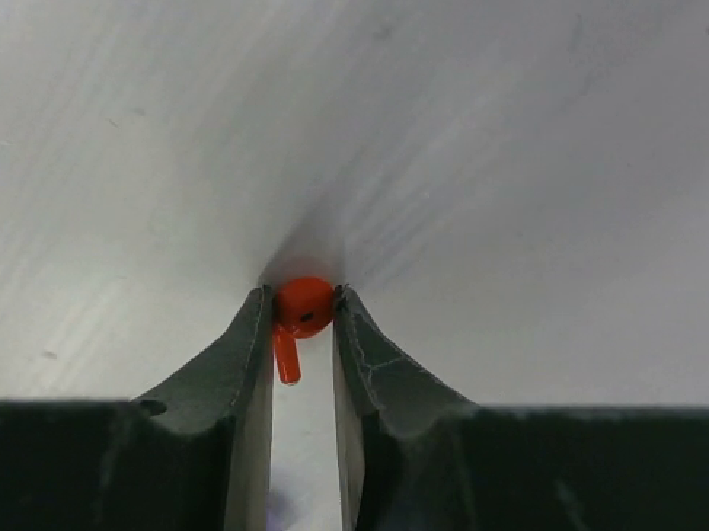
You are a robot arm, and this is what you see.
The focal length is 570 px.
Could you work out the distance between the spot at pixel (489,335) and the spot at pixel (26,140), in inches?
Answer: Taking depth into account, the spot at pixel (489,335) and the spot at pixel (26,140) are 5.2 inches apart.
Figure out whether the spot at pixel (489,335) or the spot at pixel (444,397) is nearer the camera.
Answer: Of the spot at pixel (444,397) and the spot at pixel (489,335), the shallower in depth is the spot at pixel (444,397).
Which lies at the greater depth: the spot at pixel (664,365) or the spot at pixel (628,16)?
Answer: Of the spot at pixel (664,365) and the spot at pixel (628,16), the more remote from the camera is the spot at pixel (664,365).
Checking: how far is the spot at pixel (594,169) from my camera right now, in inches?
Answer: The spot at pixel (594,169) lies at roughly 5.5 inches from the camera.
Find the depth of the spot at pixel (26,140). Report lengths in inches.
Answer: The depth of the spot at pixel (26,140) is 4.5 inches.
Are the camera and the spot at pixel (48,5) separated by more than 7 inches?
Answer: no
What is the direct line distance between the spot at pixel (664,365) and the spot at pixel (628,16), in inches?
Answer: Going straight from the spot at pixel (664,365) to the spot at pixel (628,16) covers 4.8 inches.
